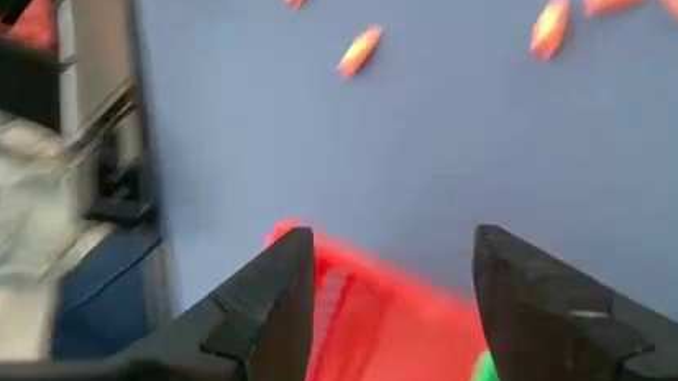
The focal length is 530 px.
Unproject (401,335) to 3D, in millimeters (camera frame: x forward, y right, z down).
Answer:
(255, 30, 68)

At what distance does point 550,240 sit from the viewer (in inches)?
8.71

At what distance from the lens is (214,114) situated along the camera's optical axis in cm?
39.2

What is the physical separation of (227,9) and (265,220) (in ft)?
0.595

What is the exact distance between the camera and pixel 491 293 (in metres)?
0.100

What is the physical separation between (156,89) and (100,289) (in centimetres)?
29.8

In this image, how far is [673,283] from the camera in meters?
0.190

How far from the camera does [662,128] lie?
20.1 cm

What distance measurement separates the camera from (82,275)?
0.668m

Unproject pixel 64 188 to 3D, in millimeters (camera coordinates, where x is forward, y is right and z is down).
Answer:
(2147, -1092, -12)

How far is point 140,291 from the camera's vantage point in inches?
24.17

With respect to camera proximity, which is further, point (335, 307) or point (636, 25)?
point (335, 307)

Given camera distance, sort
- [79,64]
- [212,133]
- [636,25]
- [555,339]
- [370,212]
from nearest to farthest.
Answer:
[555,339]
[636,25]
[370,212]
[212,133]
[79,64]

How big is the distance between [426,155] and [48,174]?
222.1 centimetres

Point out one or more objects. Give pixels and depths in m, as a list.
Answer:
- red tray [378,357]: 0.260 m

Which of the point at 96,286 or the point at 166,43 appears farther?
the point at 96,286

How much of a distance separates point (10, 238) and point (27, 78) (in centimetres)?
105.2

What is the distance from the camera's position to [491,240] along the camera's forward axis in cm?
10.0
